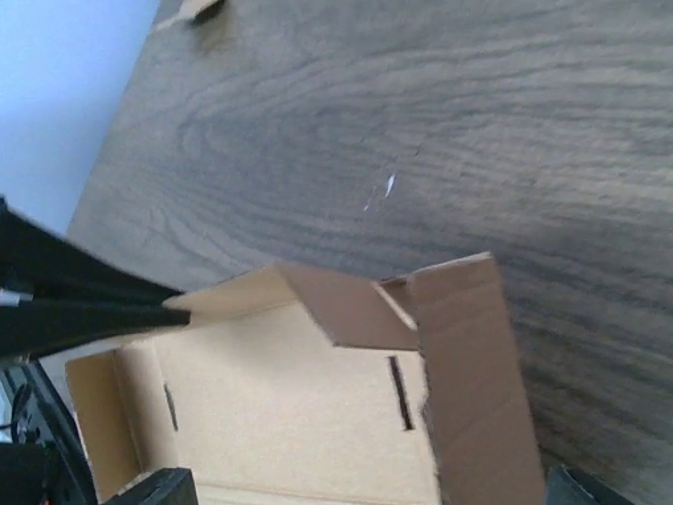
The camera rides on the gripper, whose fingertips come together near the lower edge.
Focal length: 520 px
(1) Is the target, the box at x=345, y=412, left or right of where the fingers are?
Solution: left
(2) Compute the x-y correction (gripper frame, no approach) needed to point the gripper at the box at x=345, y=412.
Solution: left by 10 millimetres, down by 61 millimetres
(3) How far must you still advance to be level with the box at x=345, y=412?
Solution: approx. 111 millimetres
